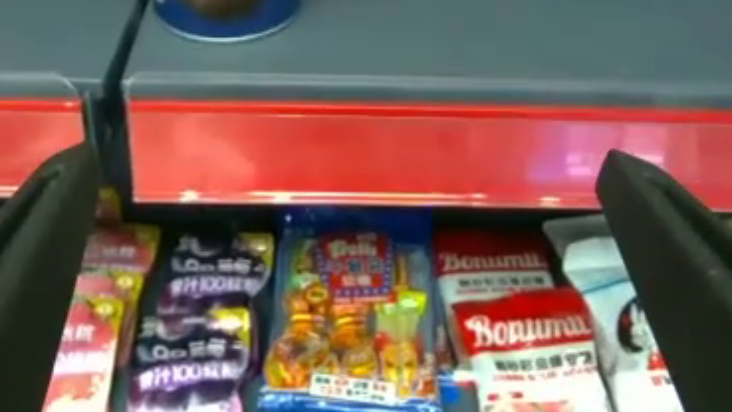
Operator: How far is the surface at [143, 147] from where the picture was taken?
Robot: 24.1 cm
Operator: Give me the difference in range between the surface at [189, 64] and the surface at [727, 264], the first being farther.
Robot: 14.8 cm
Operator: Is it the case that the surface at [631, 145] is closer to the camera than the surface at [213, 309]? Return a boolean.
Robot: true
Operator: Estimate the camera's range to the surface at [276, 94].
Robot: 24.3 cm
Operator: Estimate the distance between the camera and the surface at [504, 159].
Robot: 25.4 cm
Operator: dist the surface at [727, 264] to the surface at [276, 94]?
Robot: 17.3 cm
